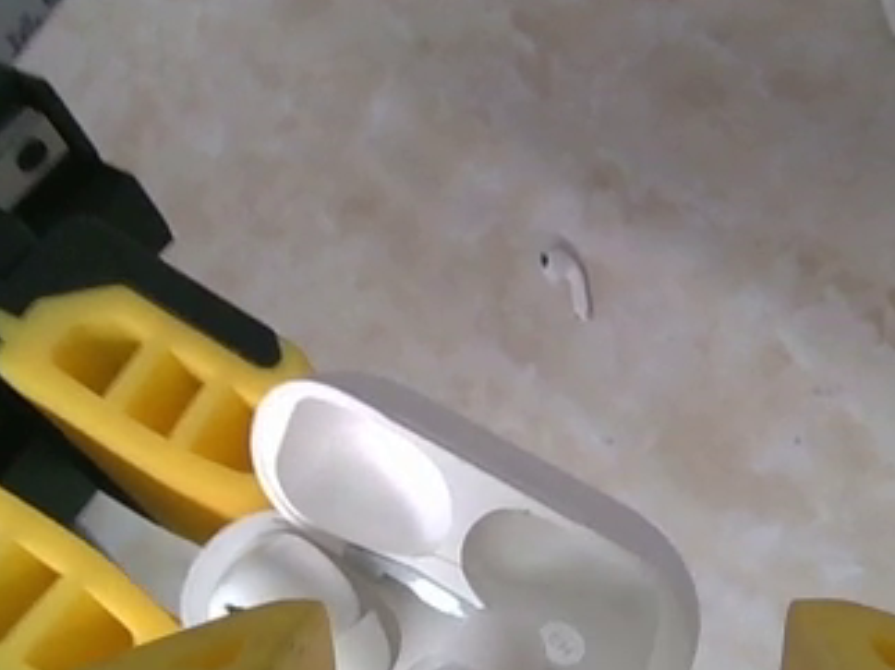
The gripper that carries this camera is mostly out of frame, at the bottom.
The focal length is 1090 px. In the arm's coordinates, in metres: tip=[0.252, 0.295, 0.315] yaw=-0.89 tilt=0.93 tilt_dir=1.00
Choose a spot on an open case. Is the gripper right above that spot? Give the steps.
Open case: pixel (500, 577)
Where the gripper would land: (677, 668)
Error right in the image ~ -0.020 m
Error up in the image ~ 0.010 m
Image right, in the arm's axes = (cos(yaw), sin(yaw)) = (cos(-0.89), sin(-0.89)) = (0.629, -0.777)
Image up, in the arm's axes = (-sin(yaw), cos(yaw)) = (0.777, 0.629)
Move = error right * image right + error up * image up = -0.020 * (0.629, -0.777) + 0.010 * (0.777, 0.629) = (-0.005, 0.022) m
New position = tip + move = (0.252, 0.295) + (-0.005, 0.022) = (0.247, 0.317) m
Distance to move = sqrt((-0.005)**2 + 0.022**2) = 0.023 m
Lined up (within 0.02 m)? 0.023 >= 0.02, so no
